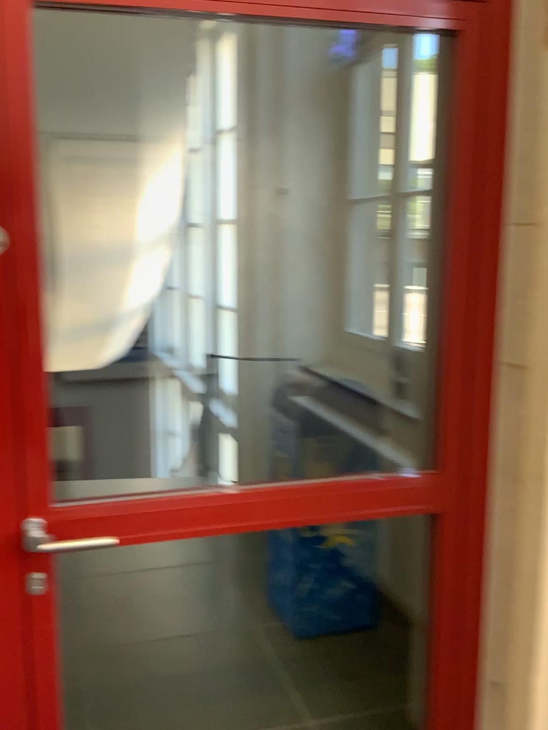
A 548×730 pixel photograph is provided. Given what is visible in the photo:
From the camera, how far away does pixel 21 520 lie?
1489mm

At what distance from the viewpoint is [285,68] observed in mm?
4134

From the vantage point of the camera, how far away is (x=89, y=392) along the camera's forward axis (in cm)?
442

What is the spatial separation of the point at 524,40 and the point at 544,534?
3.50 feet

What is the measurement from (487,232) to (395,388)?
1.59 m

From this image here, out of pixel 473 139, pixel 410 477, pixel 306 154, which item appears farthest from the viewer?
pixel 306 154

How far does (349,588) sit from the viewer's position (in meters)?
3.22

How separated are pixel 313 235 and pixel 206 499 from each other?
2563mm

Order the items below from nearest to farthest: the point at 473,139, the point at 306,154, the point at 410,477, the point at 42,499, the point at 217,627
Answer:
the point at 42,499
the point at 473,139
the point at 410,477
the point at 217,627
the point at 306,154

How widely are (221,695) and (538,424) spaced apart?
5.45 feet

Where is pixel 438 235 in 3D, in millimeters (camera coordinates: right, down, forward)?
(361, -284, 1682)

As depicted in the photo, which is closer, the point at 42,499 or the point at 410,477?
the point at 42,499

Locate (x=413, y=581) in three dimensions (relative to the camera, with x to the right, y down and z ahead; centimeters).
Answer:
(58, 91, 322)

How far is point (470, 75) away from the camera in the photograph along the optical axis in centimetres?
162

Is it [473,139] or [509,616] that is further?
[509,616]

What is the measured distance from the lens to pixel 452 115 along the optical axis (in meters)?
1.63

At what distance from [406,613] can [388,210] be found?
1724 mm

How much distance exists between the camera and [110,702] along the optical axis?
8.71ft

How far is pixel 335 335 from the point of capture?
12.7 feet

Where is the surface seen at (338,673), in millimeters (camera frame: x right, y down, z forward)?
(243, 1164, 2884)

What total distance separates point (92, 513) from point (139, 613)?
190cm

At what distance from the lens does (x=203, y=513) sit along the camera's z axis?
1620mm
